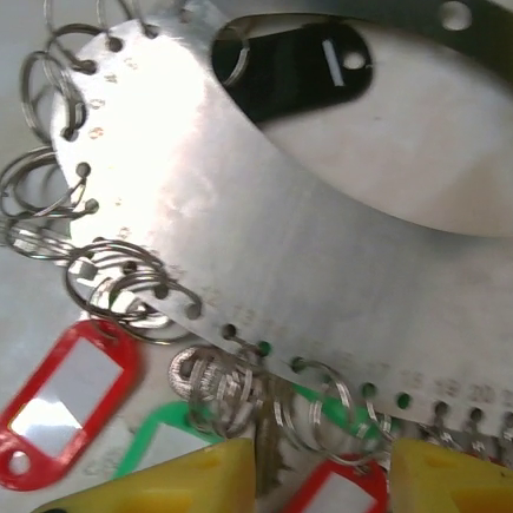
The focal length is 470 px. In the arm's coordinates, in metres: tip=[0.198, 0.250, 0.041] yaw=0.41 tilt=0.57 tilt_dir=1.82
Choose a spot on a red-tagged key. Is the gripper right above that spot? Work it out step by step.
Red-tagged key: pixel (337, 506)
Spot straight below the gripper: (310, 430)
Offset right in the picture ≈ 0.007 m
Offset up in the picture ≈ -0.021 m
Picture right, in the arm's axes = (cos(yaw), sin(yaw)) = (cos(0.41), sin(0.41)) = (0.917, 0.399)
Picture up, in the arm's axes = (-sin(yaw), cos(yaw)) = (-0.399, 0.917)
Move = offset right * picture right + offset up * picture up = 0.007 * (0.917, 0.399) + (-0.021) * (-0.399, 0.917) = (0.015, -0.016) m
Goal = tip + move = (0.198, 0.250) + (0.015, -0.016) = (0.213, 0.234) m
Length of the move = sqrt(0.015^2 + (-0.016)^2) = 0.022 m
Lined up (within 0.02 m)? 0.022 >= 0.02, so no
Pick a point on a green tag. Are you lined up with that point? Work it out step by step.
Green tag: pixel (164, 438)
Spot straight below the gripper: (310, 430)
Offset right in the picture ≈ -0.038 m
Offset up in the picture ≈ -0.001 m
Picture right, in the arm's axes = (cos(yaw), sin(yaw)) = (cos(0.41), sin(0.41)) = (0.917, 0.399)
Picture up, in the arm's axes = (-sin(yaw), cos(yaw)) = (-0.399, 0.917)
Move = offset right * picture right + offset up * picture up = -0.038 * (0.917, 0.399) + (-0.001) * (-0.399, 0.917) = (-0.034, -0.016) m
Goal = tip + move = (0.198, 0.250) + (-0.034, -0.016) = (0.164, 0.234) m
Length of the move = sqrt((-0.034)^2 + (-0.016)^2) = 0.038 m
Lined up (within 0.02 m)? 0.038 >= 0.02, so no
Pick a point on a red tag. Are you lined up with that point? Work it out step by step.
Red tag: pixel (86, 376)
Spot straight below the gripper: (310, 430)
Offset right in the picture ≈ -0.059 m
Offset up in the picture ≈ 0.016 m
Picture right, in the arm's axes = (cos(yaw), sin(yaw)) = (cos(0.41), sin(0.41)) = (0.917, 0.399)
Picture up, in the arm's axes = (-sin(yaw), cos(yaw)) = (-0.399, 0.917)
Move = offset right * picture right + offset up * picture up = -0.059 * (0.917, 0.399) + 0.016 * (-0.399, 0.917) = (-0.060, -0.009) m
Goal = tip + move = (0.198, 0.250) + (-0.060, -0.009) = (0.138, 0.241) m
Length of the move = sqrt((-0.060)^2 + (-0.009)^2) = 0.061 m
Lined up (within 0.02 m)? 0.061 >= 0.02, so no
